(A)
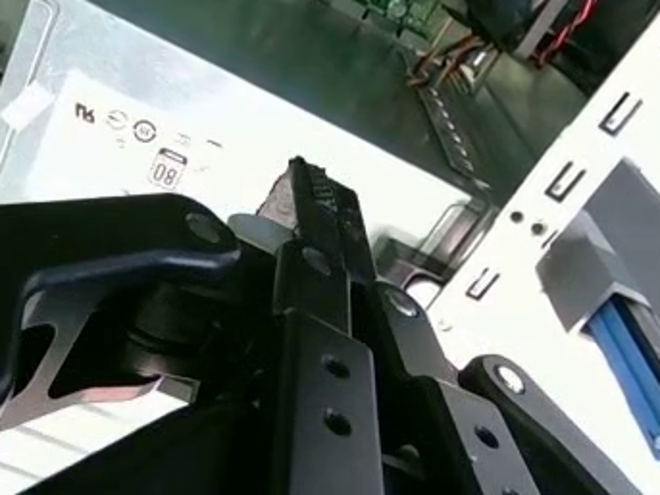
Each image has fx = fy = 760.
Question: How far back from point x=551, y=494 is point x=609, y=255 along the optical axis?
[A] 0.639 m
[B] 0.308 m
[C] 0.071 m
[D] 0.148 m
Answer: [B] 0.308 m

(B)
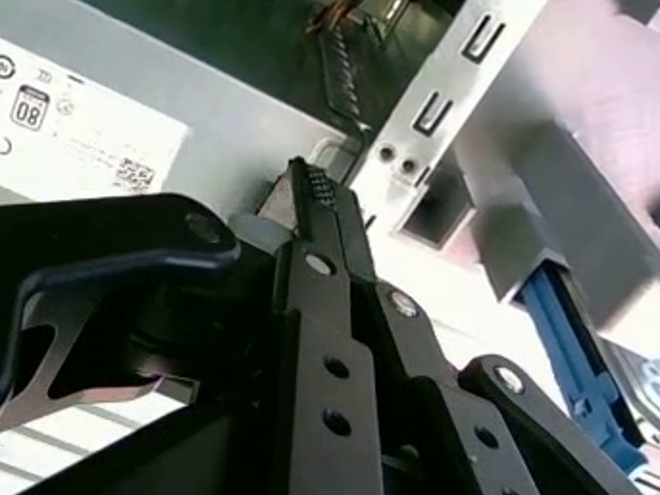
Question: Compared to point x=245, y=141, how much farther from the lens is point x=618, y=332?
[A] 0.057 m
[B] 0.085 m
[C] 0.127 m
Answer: [A] 0.057 m

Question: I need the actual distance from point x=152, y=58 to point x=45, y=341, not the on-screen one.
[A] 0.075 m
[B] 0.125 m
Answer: [B] 0.125 m

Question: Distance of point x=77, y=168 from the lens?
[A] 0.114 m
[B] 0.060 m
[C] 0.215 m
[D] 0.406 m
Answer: [C] 0.215 m

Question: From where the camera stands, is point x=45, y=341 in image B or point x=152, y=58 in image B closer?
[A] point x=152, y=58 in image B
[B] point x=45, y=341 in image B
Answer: [B] point x=45, y=341 in image B

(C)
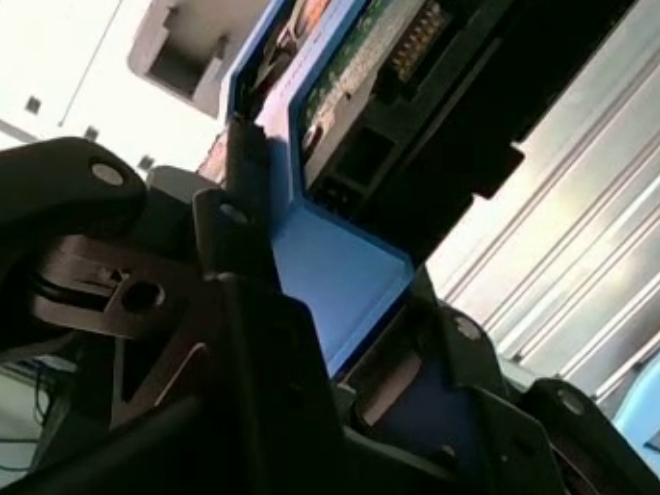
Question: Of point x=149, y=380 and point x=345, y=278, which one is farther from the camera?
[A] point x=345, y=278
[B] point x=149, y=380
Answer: [A] point x=345, y=278

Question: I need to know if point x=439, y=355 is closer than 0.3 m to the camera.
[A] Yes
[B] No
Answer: [A] Yes

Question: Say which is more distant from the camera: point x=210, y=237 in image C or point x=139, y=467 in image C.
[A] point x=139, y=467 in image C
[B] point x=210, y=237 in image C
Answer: [B] point x=210, y=237 in image C

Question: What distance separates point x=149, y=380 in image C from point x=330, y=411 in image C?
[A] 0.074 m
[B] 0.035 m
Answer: [B] 0.035 m

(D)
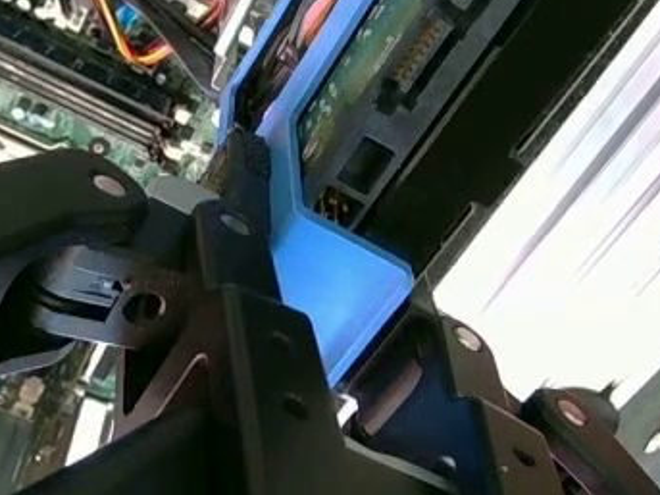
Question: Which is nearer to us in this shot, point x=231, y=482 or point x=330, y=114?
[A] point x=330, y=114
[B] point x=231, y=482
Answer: [B] point x=231, y=482

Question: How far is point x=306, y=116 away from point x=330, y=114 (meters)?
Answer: 0.014 m

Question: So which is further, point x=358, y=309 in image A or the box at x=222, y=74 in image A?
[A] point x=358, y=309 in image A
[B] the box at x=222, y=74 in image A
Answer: [B] the box at x=222, y=74 in image A

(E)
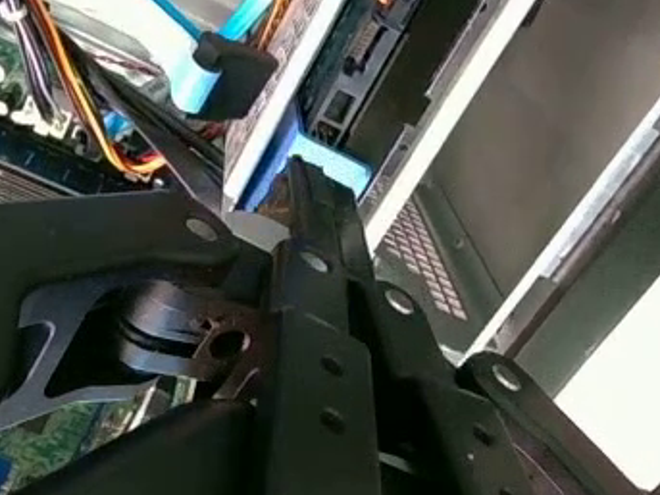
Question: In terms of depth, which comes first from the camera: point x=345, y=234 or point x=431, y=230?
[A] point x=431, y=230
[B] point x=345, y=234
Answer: [B] point x=345, y=234

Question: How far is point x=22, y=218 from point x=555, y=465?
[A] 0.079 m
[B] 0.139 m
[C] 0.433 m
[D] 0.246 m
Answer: [A] 0.079 m

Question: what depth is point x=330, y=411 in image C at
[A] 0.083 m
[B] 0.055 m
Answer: [A] 0.083 m

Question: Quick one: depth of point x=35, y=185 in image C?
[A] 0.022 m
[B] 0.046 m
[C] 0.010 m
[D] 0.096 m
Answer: [D] 0.096 m

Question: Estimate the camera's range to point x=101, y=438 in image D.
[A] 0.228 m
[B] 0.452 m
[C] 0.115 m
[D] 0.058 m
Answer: [B] 0.452 m

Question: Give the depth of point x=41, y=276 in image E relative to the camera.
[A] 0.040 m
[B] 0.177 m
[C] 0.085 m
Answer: [C] 0.085 m

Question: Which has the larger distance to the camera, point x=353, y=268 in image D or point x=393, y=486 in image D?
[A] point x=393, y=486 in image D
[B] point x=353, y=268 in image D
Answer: [B] point x=353, y=268 in image D

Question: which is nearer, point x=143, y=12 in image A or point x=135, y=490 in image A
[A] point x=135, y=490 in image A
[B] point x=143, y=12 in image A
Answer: [A] point x=135, y=490 in image A

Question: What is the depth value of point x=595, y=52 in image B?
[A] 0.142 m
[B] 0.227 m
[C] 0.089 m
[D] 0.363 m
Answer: [D] 0.363 m

